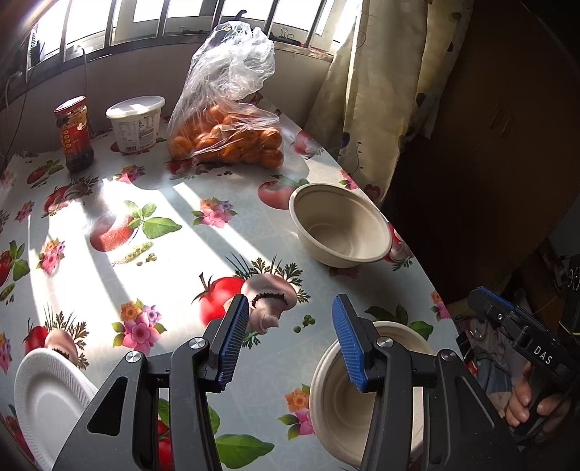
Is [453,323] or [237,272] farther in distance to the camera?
[453,323]

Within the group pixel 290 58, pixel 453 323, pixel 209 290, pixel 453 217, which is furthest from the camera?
pixel 453 217

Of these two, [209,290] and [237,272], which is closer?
[209,290]

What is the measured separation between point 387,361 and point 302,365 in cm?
14.3

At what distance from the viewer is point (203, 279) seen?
21.6cm

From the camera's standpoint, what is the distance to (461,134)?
593 millimetres

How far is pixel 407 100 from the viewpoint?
1.252 ft

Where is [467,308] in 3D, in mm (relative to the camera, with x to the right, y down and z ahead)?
(724, 266, 660)

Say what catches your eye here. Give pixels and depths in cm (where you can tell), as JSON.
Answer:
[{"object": "white plate", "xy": [44, 399]}, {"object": "curtain", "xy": [381, 91], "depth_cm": 38.5}, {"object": "red-lidded jar", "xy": [74, 134]}, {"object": "white tub", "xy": [136, 121], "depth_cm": 27.2}]

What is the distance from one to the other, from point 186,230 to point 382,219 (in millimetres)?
247

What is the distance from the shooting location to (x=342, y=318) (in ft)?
0.325

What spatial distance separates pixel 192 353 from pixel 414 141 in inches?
40.59

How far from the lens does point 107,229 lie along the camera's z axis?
0.214 metres

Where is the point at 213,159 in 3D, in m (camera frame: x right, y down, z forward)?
(-0.125, -0.139, 0.336)

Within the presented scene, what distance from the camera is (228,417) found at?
0.458 feet

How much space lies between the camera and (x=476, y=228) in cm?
63.7

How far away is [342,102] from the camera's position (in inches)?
21.71

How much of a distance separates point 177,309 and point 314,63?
0.718 meters
